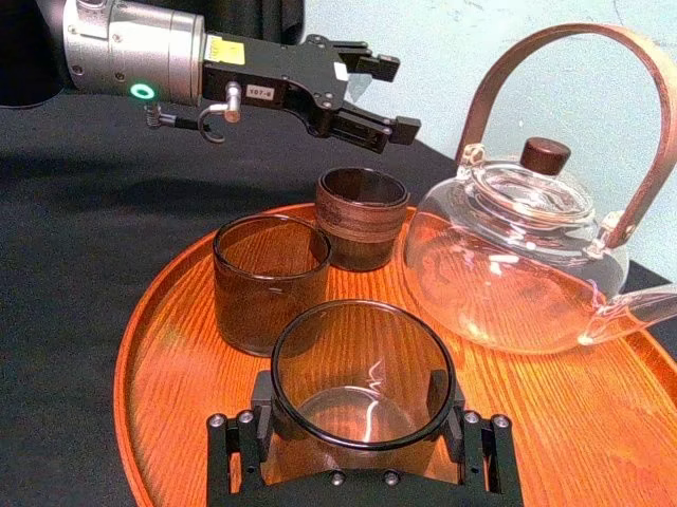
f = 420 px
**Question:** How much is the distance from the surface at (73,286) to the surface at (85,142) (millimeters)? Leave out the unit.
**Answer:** 277

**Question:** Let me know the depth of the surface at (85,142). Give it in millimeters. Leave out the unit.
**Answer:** 474

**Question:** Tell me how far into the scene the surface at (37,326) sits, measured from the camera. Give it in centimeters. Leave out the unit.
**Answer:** 24.2

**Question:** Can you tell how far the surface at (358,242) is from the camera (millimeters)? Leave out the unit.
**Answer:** 304

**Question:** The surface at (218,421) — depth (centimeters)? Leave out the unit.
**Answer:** 15.2

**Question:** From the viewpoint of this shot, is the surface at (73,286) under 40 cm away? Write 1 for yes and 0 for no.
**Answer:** 1

